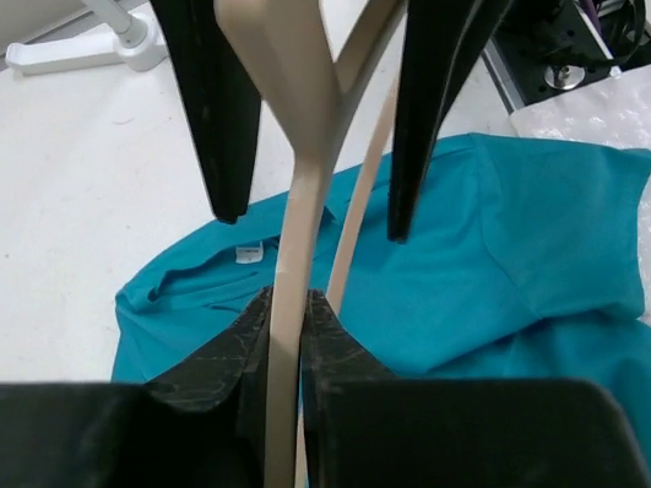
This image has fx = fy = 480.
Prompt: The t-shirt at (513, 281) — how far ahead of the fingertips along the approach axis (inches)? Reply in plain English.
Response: 4.3 inches or so.

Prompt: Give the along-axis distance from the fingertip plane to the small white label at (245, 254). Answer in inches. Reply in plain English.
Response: Close to 7.3 inches.

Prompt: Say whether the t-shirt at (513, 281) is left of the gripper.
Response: No.

